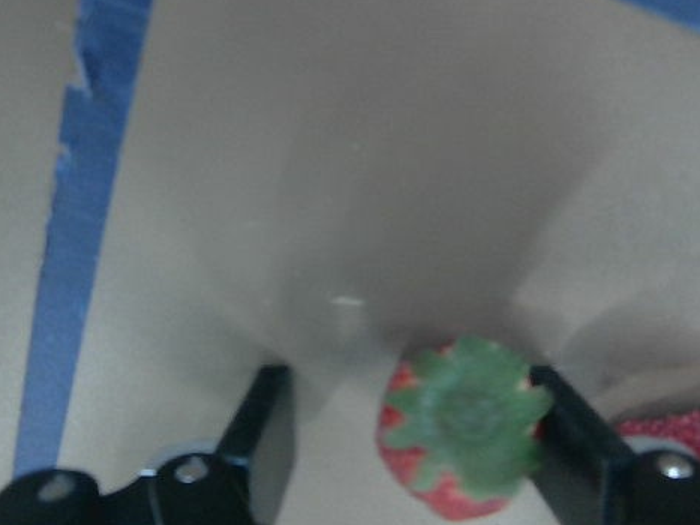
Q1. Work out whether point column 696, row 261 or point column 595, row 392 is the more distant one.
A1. Point column 595, row 392 is further.

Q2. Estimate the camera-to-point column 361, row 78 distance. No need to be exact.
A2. It's 102 millimeters away.

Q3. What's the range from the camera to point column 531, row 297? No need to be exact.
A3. Point column 531, row 297 sits about 129 millimeters away.

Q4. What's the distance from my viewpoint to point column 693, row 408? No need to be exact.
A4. Maybe 150 millimeters.

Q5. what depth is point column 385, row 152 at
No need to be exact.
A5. 110 millimeters, roughly.

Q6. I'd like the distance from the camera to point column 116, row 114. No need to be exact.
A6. Roughly 107 millimeters.

